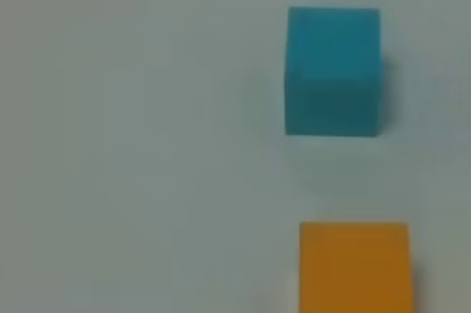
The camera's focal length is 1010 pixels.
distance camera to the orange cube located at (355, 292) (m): 0.350
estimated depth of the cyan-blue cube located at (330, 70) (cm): 40.8
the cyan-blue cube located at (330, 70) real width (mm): 40
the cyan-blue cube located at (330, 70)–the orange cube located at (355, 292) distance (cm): 10.0
